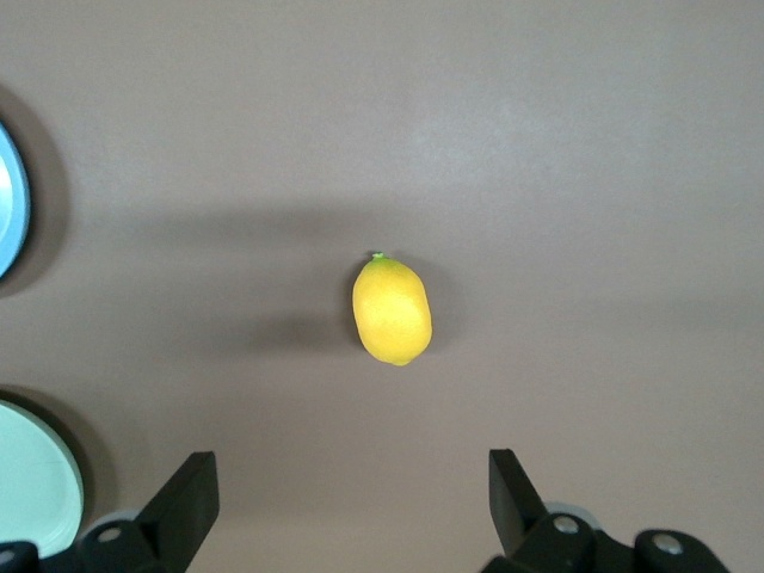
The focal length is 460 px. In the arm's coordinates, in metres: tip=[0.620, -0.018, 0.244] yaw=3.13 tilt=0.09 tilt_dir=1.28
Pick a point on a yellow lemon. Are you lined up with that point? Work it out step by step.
Yellow lemon: pixel (390, 312)
Going straight down, the gripper lands at: (373, 317)
Error right in the image ≈ 0.013 m
Error up in the image ≈ 0.004 m
Image right, in the arm's axes = (cos(yaw), sin(yaw)) = (cos(3.13), sin(3.13)) = (-1.000, 0.012)
Image up, in the arm's axes = (-sin(yaw), cos(yaw)) = (-0.012, -1.000)
Move = error right × image right + error up × image up = 0.013 × (-1.000, 0.012) + 0.004 × (-0.012, -1.000) = (-0.013, -0.004) m
Goal = tip + move = (0.620, -0.018) + (-0.013, -0.004) = (0.607, -0.022) m
Distance to move = √((-0.013)² + (-0.004)²) = 0.014 m
Lined up (within 0.02 m)? 0.014 < 0.02, so yes
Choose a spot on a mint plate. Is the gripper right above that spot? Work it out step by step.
Mint plate: pixel (35, 490)
Going straight down, the gripper lands at: (373, 317)
Error right in the image ≈ -0.329 m
Error up in the image ≈ -0.182 m
Image right, in the arm's axes = (cos(yaw), sin(yaw)) = (cos(3.13), sin(3.13)) = (-1.000, 0.012)
Image up, in the arm's axes = (-sin(yaw), cos(yaw)) = (-0.012, -1.000)
Move = error right × image right + error up × image up = -0.329 × (-1.000, 0.012) + (-0.182) × (-0.012, -1.000) = (0.331, 0.178) m
Goal = tip + move = (0.620, -0.018) + (0.331, 0.178) = (0.951, 0.160) m
Distance to move = √(0.331² + 0.178²) = 0.376 m
Lined up (within 0.02 m)? 0.376 ≥ 0.02, so no
